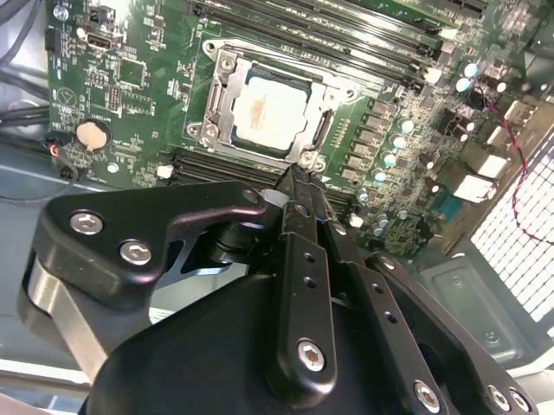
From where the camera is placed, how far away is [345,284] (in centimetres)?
9.7

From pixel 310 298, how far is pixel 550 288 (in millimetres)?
180

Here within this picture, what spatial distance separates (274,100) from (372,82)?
6.5 centimetres

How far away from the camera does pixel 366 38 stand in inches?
8.20

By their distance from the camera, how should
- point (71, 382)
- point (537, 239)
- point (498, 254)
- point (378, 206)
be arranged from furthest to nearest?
point (378, 206), point (498, 254), point (537, 239), point (71, 382)

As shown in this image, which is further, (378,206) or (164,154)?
(378,206)

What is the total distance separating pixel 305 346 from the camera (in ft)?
0.209

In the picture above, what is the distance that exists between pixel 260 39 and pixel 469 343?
191mm

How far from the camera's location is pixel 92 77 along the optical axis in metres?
0.219

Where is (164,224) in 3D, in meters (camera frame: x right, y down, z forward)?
(-0.026, 0.004, 0.081)

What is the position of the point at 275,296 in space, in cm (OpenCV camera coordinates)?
(0.0, 2.1, 7.8)

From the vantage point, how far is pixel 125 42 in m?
0.209

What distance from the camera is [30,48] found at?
22.2cm

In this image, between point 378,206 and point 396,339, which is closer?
point 396,339

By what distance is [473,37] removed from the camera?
21.0 centimetres

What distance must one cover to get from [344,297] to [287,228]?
0.026 m

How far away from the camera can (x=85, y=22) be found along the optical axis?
0.662ft

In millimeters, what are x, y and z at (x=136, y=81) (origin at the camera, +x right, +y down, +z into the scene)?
(-90, -81, 221)

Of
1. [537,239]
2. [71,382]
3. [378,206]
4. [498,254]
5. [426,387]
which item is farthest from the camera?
[378,206]

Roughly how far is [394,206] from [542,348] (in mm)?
134

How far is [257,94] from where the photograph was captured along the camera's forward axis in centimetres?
21.9

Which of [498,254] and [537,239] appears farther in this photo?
[498,254]

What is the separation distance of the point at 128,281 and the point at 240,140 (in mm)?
185
